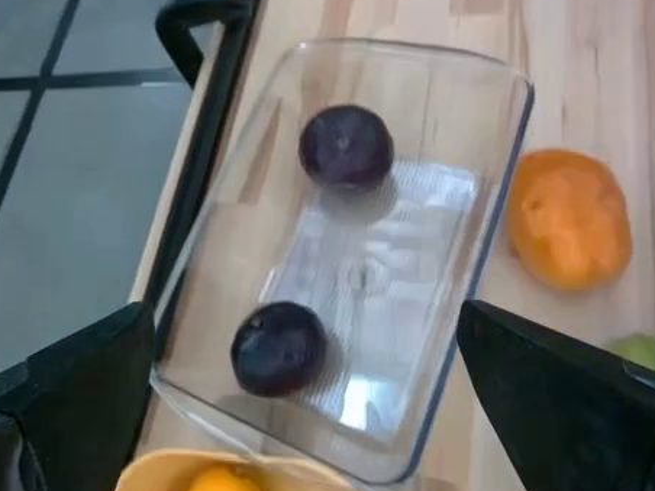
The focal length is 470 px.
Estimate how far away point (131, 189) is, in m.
1.53
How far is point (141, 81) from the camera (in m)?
1.71
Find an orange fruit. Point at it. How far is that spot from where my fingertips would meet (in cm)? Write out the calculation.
Where the fingertips would meet: at (307, 325), depth ≈ 11.0 cm
Orange fruit: at (567, 217), depth ≈ 26.3 cm
Ahead = object depth - fingertip depth = 26.3 - 11.0 = 15.3 cm
Right of the fingertips ≈ 16.2 cm
Down from the fingertips ≈ -3.4 cm
Total distance = √(ahead² + right² + down²) = √(15.3² + 16.2² + (-3.4)²) = 22.5 cm
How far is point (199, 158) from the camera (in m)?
0.41
